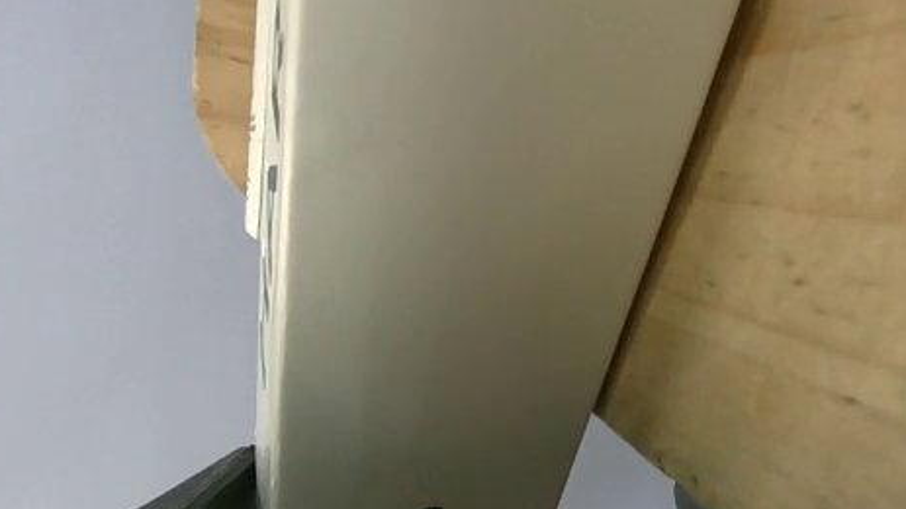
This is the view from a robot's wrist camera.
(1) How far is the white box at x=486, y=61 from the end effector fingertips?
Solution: The white box at x=486, y=61 is 3.4 inches away.
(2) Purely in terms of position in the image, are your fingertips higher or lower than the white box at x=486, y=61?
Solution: In the image, the fingertips appear lower than the white box at x=486, y=61.
